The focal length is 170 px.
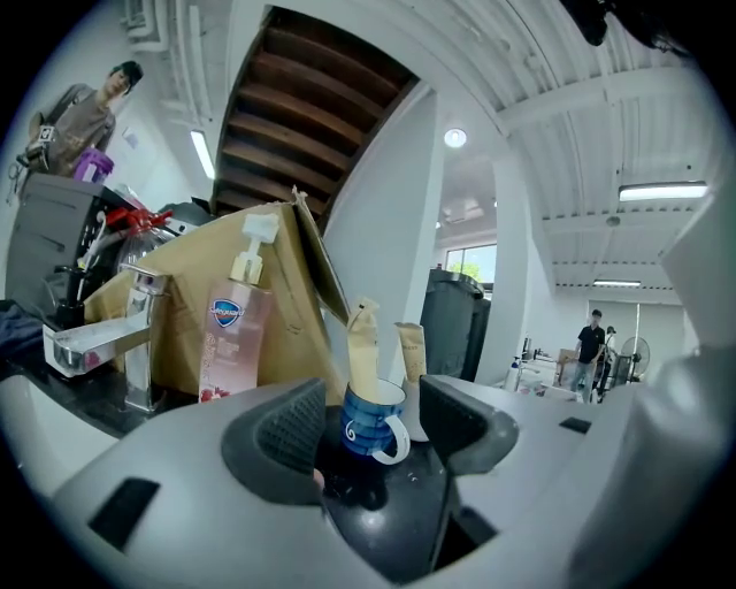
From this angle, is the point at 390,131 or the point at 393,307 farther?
the point at 390,131

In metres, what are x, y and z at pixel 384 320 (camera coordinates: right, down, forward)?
(0.059, 0.126, 0.727)

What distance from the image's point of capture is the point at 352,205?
1.521 meters

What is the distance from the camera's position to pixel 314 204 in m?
1.648

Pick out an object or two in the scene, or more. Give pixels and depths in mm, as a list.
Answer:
- toothbrush [363, 342]: 186 mm
- blue cup [374, 420]: 162 mm

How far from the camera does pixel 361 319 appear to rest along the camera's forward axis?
0.179m

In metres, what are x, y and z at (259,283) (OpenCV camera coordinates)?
(-0.124, -0.008, 0.174)

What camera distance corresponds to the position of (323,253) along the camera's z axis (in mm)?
205

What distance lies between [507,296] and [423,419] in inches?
51.32

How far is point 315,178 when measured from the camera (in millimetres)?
1447

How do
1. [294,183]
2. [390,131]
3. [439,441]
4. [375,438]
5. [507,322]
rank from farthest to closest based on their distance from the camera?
[294,183]
[390,131]
[507,322]
[375,438]
[439,441]

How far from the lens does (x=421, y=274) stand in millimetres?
674

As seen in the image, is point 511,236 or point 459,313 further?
point 511,236

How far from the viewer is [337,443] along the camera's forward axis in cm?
18.8

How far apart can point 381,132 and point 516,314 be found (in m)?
2.084

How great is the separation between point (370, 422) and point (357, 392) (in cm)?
3.7

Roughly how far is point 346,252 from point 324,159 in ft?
2.873

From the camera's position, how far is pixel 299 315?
22.4 centimetres
